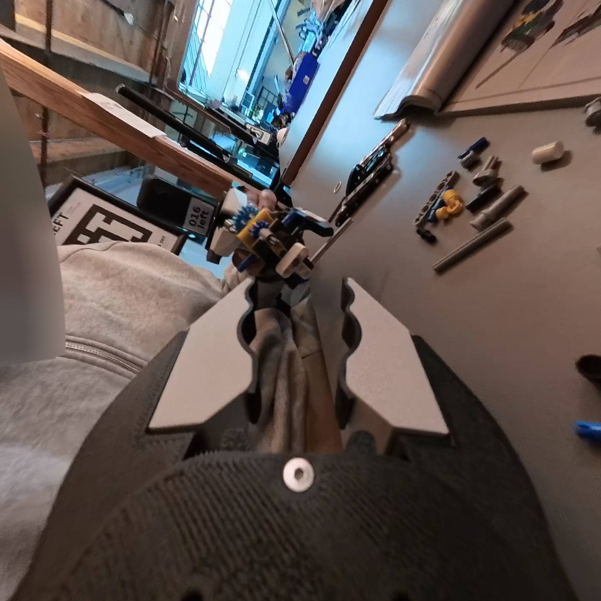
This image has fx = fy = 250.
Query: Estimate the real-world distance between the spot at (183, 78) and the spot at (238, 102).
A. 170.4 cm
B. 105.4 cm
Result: B
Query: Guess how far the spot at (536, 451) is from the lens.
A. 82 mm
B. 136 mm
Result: A
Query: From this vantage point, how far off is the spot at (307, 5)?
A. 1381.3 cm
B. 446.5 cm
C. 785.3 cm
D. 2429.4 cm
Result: B
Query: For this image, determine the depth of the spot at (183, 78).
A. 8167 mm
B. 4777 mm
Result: B
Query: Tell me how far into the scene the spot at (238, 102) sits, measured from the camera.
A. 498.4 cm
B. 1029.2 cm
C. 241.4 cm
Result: A
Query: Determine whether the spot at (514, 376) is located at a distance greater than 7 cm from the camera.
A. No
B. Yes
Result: B
